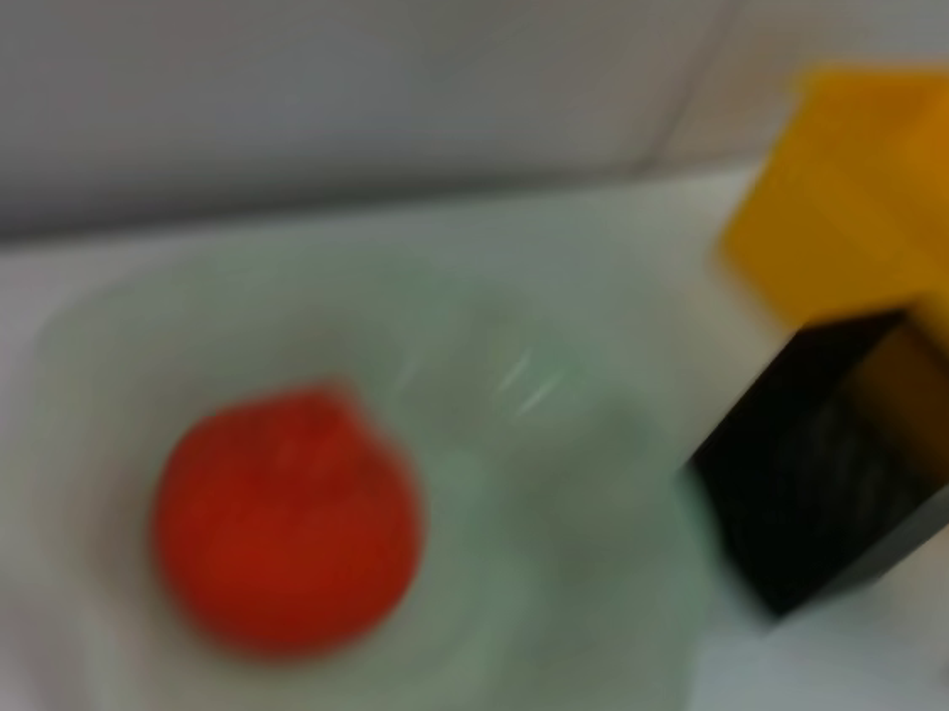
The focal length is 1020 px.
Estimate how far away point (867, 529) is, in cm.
35.2
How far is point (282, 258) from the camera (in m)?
0.395
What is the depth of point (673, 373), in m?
0.483
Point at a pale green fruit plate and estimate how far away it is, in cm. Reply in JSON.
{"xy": [616, 558], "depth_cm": 36.1}
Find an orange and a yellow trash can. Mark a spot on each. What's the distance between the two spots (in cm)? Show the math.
Orange: pixel (282, 518), depth ≈ 27.9 cm
Yellow trash can: pixel (911, 204), depth ≈ 45.6 cm
Gap across the image ≈ 26.3 cm
Depth gap = 45.6 − 27.9 = 17.7 cm
Straight-line distance = √(gap across the image² + depth gap²) = √(26.3² + 17.7²) = 31.7 cm
